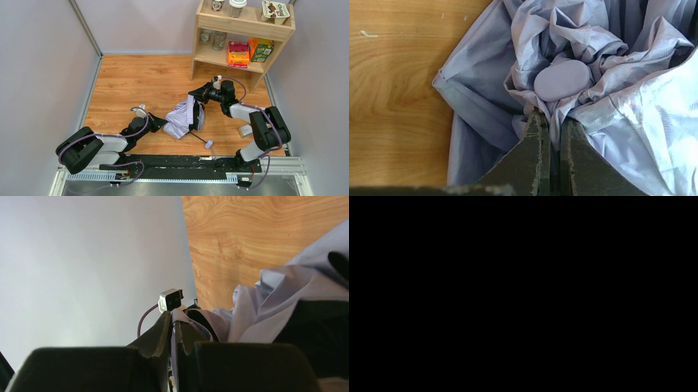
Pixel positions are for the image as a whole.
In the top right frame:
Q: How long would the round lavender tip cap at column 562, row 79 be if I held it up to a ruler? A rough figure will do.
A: 2 cm.
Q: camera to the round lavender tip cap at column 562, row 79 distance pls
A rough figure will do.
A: 14 cm.
